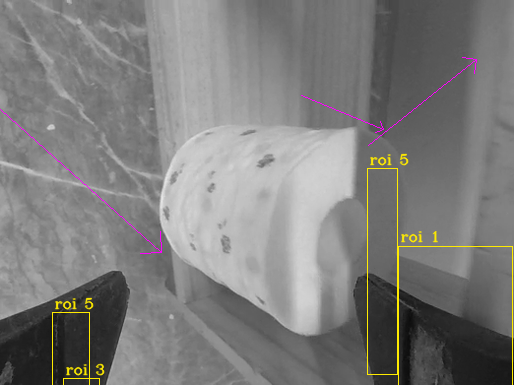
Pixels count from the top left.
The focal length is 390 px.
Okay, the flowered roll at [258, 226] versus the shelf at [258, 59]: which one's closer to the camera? Measured from the camera, the closer of the flowered roll at [258, 226] and the shelf at [258, 59] is the flowered roll.
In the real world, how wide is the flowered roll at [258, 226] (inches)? To grasp the flowered roll at [258, 226], the gripper must open about 3.9in.
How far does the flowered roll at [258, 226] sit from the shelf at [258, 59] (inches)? Taking depth into account, the shelf at [258, 59] and the flowered roll at [258, 226] are 6.1in apart.
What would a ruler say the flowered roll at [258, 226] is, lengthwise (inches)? At full length, the flowered roll at [258, 226] measures close to 6.0in.
